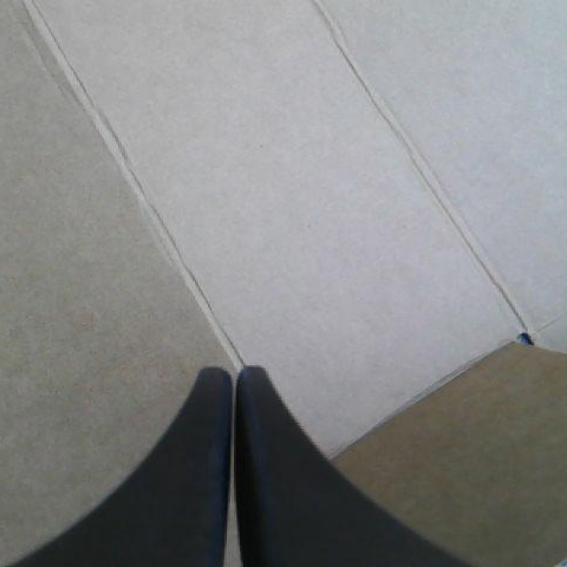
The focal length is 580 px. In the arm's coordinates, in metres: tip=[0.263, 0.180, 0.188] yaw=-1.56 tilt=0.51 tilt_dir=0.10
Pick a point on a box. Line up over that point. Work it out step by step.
Box: pixel (294, 176)
Where the gripper would land: (238, 378)
Gap right in the image ≈ 0.021 m
Gap up in the image ≈ 0.079 m
Image right, in the arm's axes = (cos(yaw), sin(yaw)) = (cos(-1.56), sin(-1.56)) = (0.011, -1.000)
Image up, in the arm's axes = (-sin(yaw), cos(yaw)) = (1.000, 0.011)
Move = gap right · image right + gap up · image up = 0.021 · (0.011, -1.000) + 0.079 · (1.000, 0.011) = (0.079, -0.020) m
Target = tip + move = (0.263, 0.180) + (0.079, -0.020) = (0.342, 0.160) m
Distance to move = √(0.079² + (-0.020)²) = 0.081 m
Lined up to begin with (within 0.02 m)? 0.081 ≥ 0.02, so no
